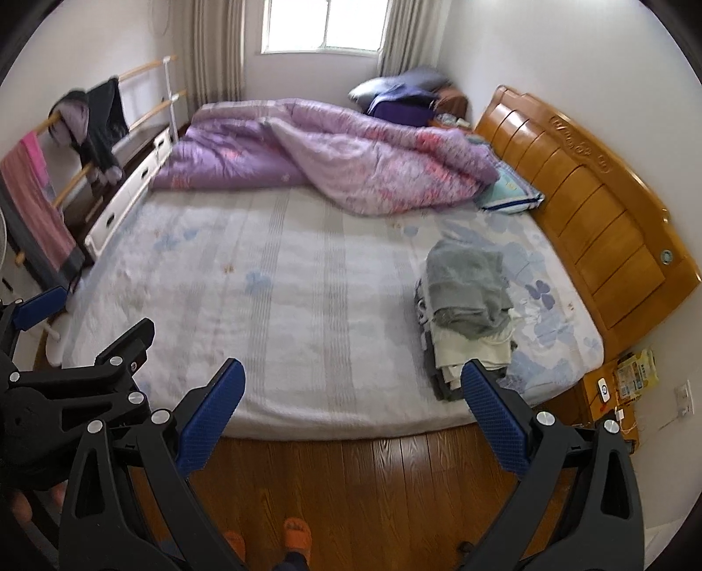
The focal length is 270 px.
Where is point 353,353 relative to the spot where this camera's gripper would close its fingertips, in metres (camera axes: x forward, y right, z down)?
(0.576, 0.002, 0.138)

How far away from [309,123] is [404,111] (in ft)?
3.609

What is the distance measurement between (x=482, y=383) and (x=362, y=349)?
0.626 metres

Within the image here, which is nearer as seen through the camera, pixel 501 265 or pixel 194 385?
pixel 194 385

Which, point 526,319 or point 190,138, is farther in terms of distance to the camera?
point 190,138

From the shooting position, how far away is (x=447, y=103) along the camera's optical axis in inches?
76.64

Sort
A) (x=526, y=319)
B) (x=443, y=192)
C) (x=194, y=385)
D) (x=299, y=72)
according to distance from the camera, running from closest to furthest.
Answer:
(x=194, y=385) < (x=526, y=319) < (x=443, y=192) < (x=299, y=72)

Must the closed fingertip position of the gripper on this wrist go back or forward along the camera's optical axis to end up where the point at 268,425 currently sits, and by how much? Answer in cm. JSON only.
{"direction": "forward", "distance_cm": 44.7}

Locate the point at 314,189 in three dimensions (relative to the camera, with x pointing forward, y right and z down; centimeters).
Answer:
(109.8, -16.2, -41.4)

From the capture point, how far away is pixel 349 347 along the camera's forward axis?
715 millimetres

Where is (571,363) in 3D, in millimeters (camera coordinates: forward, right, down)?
(743, 817, 286)

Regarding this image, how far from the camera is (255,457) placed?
865 mm

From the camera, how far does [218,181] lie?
0.981 m

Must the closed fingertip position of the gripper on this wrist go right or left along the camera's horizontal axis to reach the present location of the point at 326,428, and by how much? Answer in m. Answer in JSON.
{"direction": "left", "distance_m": 0.065}

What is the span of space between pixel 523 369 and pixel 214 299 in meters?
0.980

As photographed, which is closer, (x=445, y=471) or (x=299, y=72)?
(x=445, y=471)

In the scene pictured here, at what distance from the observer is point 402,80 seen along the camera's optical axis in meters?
2.085

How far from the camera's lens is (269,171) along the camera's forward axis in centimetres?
102.4

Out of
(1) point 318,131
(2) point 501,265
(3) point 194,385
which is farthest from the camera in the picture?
(1) point 318,131

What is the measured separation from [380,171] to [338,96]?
7.564ft

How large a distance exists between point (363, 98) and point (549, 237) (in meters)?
2.045

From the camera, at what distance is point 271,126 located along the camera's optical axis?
1.090 meters

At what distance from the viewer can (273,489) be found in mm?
804

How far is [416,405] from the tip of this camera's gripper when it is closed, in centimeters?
60.4

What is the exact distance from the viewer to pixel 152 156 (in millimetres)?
1612

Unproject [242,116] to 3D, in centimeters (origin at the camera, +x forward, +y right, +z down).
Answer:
(121.1, -61.2, -94.9)

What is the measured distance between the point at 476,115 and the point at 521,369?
216.6cm
